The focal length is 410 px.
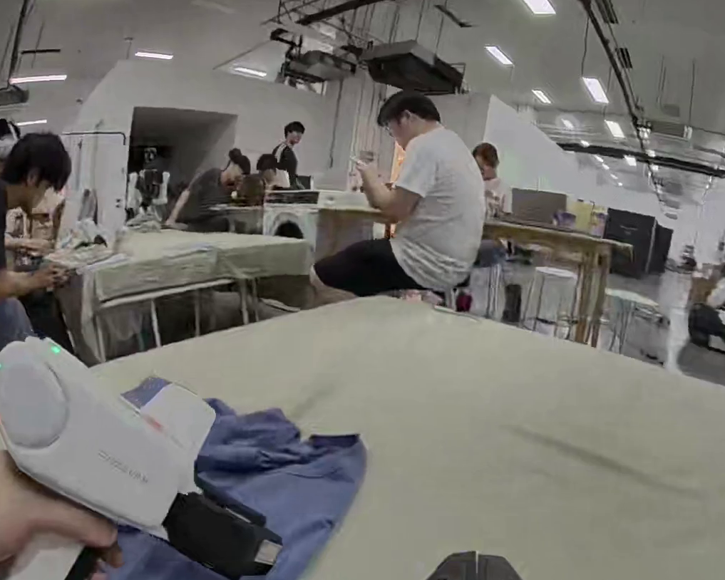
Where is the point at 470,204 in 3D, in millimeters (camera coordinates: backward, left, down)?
(-1584, -413, -354)

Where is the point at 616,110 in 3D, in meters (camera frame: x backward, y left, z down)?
(-6.647, -4.686, -3.928)

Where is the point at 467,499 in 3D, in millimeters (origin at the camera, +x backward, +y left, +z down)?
(-359, -98, 209)

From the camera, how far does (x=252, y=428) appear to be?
0.447 meters

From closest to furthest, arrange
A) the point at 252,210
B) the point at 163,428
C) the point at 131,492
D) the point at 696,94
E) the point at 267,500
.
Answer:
the point at 131,492 < the point at 163,428 < the point at 267,500 < the point at 252,210 < the point at 696,94

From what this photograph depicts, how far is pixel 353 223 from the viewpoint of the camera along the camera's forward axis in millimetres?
2591

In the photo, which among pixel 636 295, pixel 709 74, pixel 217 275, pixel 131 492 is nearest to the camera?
pixel 131 492

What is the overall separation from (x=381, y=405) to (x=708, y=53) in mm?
8196

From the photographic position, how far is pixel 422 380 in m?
0.660

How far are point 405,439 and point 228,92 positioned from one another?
736.8 centimetres

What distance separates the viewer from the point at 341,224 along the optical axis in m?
2.557

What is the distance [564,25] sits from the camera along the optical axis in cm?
558.1

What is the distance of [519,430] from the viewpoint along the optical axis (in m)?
0.494

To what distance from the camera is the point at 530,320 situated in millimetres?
2748

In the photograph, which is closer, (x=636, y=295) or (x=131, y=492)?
(x=131, y=492)

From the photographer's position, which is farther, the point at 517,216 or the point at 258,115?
the point at 258,115

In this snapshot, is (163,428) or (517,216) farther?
(517,216)

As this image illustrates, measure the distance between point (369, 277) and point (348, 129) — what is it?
6.735 m

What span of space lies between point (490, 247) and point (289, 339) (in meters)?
2.173

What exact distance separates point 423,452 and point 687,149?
353.52 inches

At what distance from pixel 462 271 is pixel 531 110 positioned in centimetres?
770.9

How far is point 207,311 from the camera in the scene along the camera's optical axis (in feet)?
7.977

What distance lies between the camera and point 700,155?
5.988 m
